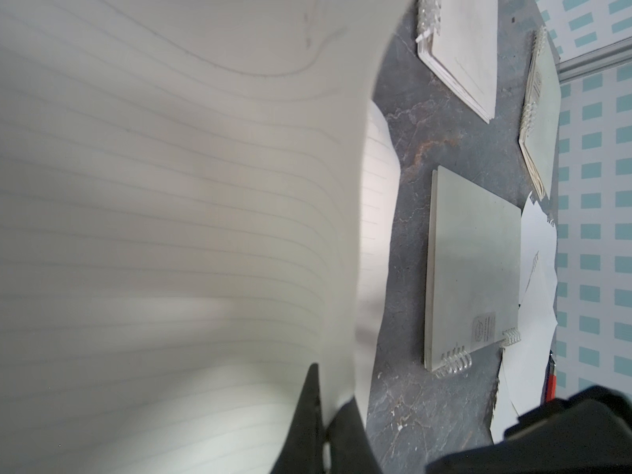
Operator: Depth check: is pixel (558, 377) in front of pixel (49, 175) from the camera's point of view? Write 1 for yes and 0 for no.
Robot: 0
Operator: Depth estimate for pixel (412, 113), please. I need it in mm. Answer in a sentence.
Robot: Relative to the camera, pixel (412, 113) sits at a depth of 194 mm.
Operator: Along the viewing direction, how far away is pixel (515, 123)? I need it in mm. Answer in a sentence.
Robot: The camera is separated from pixel (515, 123) by 343 mm.
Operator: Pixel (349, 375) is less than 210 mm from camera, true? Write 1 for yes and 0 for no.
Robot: 1
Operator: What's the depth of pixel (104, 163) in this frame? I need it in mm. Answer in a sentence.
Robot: The camera sees pixel (104, 163) at a depth of 82 mm.
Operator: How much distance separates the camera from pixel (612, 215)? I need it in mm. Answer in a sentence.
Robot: The camera is separated from pixel (612, 215) by 513 mm.
